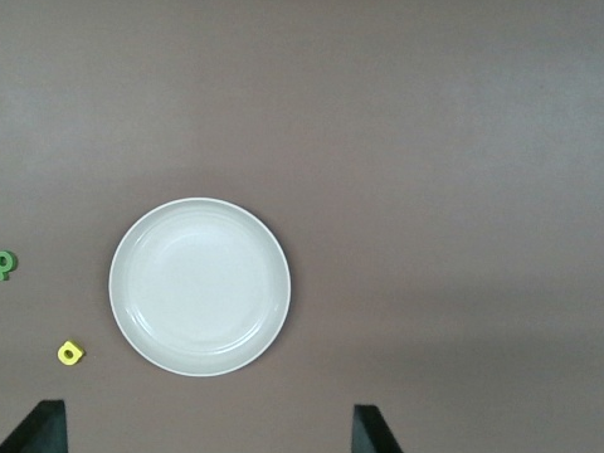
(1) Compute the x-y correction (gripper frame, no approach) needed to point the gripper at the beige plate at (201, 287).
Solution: 3.5 centimetres to the left and 4.2 centimetres down
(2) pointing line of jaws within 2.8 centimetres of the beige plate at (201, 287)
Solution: No
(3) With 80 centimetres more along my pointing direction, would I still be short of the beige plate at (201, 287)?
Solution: No
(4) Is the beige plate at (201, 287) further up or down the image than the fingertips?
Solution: Up
